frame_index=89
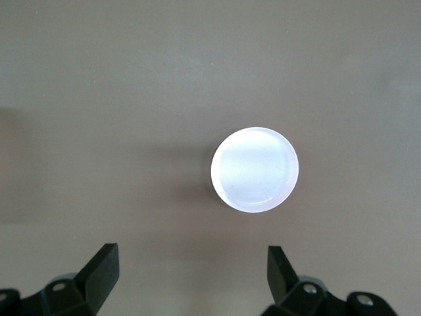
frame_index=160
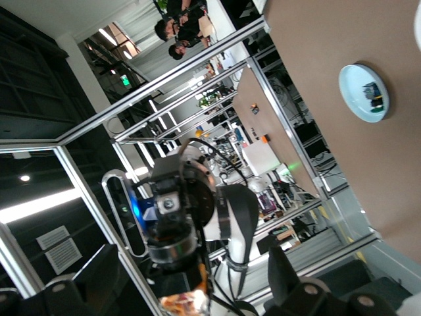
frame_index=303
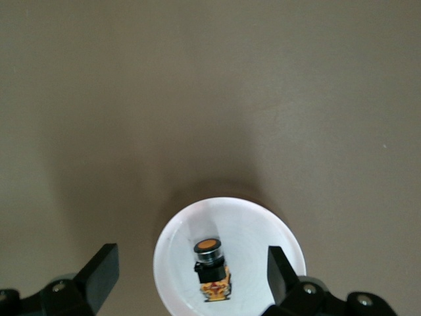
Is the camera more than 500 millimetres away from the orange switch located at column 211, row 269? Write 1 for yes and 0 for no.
0
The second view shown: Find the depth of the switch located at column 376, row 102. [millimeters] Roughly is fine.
678 millimetres
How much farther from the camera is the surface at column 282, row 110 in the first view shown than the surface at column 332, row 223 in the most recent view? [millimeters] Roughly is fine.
231 millimetres
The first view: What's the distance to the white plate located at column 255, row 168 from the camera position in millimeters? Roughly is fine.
551 millimetres
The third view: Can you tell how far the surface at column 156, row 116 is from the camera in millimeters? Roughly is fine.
328 millimetres
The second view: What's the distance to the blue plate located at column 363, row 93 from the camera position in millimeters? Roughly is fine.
694 millimetres
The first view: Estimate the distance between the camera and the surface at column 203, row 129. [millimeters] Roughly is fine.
539 millimetres
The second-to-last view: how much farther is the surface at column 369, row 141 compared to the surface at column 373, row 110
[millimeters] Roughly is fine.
156 millimetres
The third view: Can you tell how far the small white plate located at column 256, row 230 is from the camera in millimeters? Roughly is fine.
310 millimetres
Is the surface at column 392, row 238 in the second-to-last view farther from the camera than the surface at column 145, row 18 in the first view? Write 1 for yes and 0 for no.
1
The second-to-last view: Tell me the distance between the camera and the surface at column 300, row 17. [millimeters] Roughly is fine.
858 millimetres
